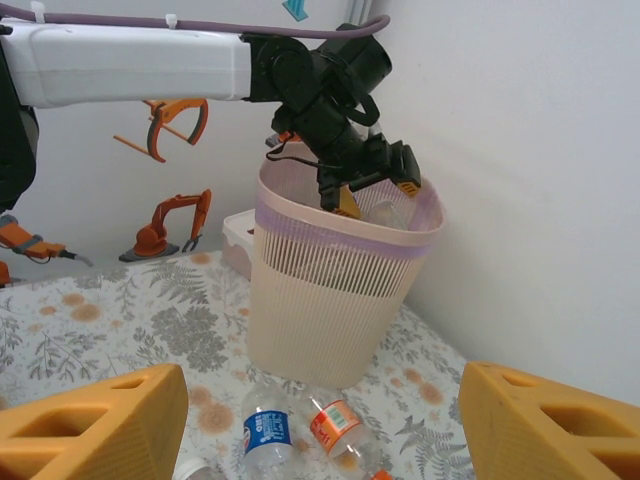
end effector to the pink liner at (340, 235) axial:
0.34m
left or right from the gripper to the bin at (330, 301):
Right
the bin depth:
0.52m
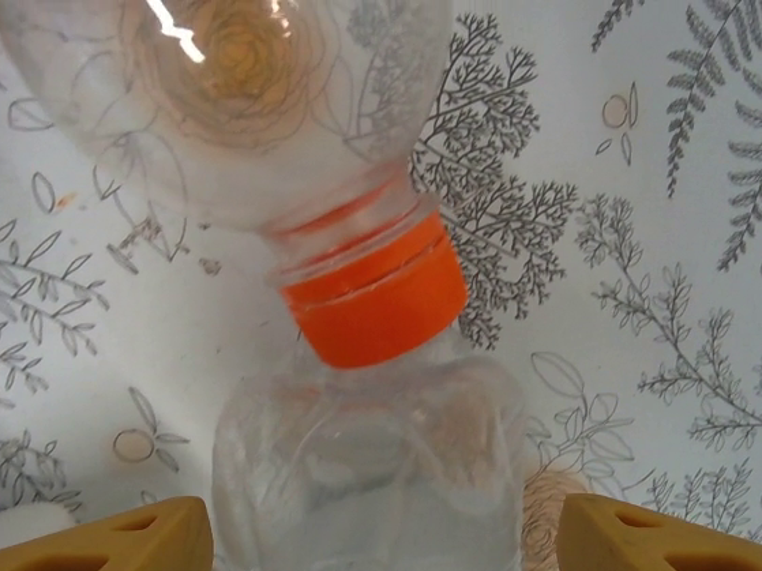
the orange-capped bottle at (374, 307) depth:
0.08m
